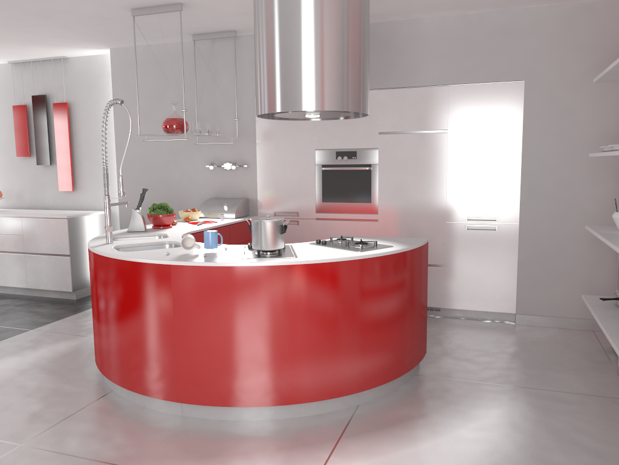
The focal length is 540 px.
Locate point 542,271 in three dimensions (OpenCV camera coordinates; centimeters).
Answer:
(195, 33, 449)

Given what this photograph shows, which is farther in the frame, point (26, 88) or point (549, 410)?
point (26, 88)

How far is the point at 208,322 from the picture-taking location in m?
2.83

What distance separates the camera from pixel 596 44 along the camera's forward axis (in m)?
4.16

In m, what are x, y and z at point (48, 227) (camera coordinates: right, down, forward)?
(-2.70, -0.05, 5.55)

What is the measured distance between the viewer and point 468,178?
15.1 ft

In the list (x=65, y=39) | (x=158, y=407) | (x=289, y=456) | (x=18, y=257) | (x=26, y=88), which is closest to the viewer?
(x=289, y=456)

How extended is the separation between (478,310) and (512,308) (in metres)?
0.28

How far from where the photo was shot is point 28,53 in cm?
581

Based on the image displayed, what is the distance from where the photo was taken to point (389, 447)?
2.63m

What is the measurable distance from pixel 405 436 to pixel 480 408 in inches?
22.5

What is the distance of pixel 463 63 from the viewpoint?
14.7 ft

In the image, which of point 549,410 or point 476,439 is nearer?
point 476,439

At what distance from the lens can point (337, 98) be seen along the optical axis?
2768 millimetres

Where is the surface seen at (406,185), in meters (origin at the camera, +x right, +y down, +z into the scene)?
(0.86, -0.42, 4.77)

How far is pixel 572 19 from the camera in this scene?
419 cm

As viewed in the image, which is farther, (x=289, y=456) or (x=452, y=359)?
(x=452, y=359)

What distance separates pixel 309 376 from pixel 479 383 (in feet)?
3.89

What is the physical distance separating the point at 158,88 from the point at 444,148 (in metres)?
2.93

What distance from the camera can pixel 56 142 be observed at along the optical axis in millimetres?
6162

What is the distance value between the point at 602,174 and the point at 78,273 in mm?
5035

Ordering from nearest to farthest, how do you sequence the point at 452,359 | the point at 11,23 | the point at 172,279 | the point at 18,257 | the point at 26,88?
the point at 172,279, the point at 452,359, the point at 11,23, the point at 18,257, the point at 26,88

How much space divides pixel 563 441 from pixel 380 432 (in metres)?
0.90
